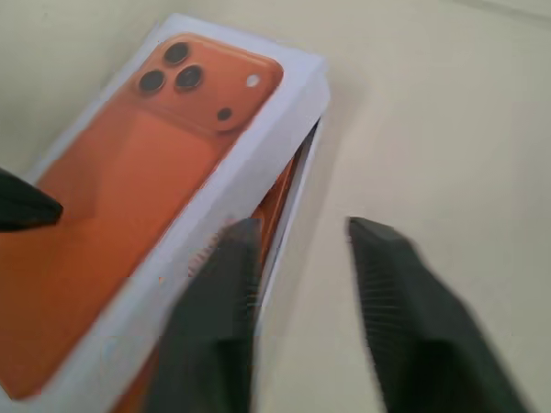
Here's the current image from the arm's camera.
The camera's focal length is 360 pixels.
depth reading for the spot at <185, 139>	0.156 m
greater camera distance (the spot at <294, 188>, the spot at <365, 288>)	The spot at <294, 188>
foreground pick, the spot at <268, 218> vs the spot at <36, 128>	The spot at <268, 218>
